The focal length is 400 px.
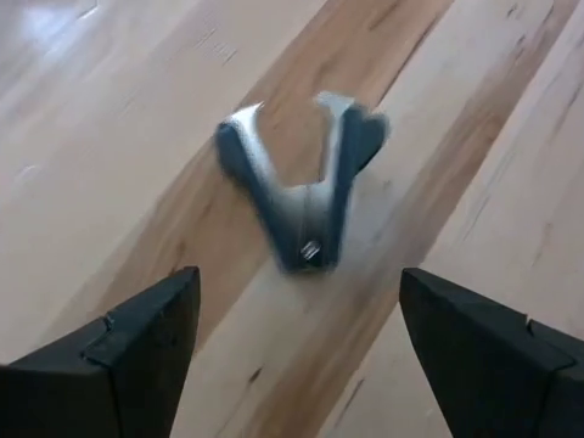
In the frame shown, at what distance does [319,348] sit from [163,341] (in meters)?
0.064

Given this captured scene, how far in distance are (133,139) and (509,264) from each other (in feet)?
0.474

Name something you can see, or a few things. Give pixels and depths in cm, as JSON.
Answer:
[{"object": "staple remover", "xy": [307, 224], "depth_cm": 12.7}]

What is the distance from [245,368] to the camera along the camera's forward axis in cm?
12.5

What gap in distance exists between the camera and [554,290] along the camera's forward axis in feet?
0.470

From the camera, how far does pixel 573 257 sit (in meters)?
0.148

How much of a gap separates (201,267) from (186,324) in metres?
0.042

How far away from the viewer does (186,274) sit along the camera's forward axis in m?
0.099

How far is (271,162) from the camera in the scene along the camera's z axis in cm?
14.7

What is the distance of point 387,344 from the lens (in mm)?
132

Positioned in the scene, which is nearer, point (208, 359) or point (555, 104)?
point (208, 359)

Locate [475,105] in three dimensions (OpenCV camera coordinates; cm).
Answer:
(7.3, -4.6, 16.4)

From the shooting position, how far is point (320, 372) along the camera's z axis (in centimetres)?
12.7

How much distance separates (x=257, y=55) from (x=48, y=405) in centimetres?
14.8

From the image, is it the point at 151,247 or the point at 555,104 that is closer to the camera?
the point at 151,247

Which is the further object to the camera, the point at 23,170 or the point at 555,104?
the point at 555,104

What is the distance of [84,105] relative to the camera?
0.147 m

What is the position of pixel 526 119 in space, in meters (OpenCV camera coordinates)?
(0.093, -0.040, 0.164)
